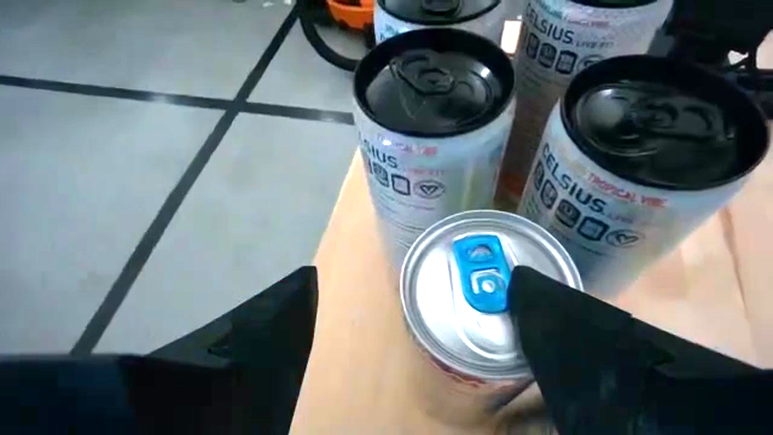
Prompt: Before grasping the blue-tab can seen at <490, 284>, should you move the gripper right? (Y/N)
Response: Y

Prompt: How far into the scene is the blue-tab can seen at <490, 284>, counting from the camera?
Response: 0.111 m

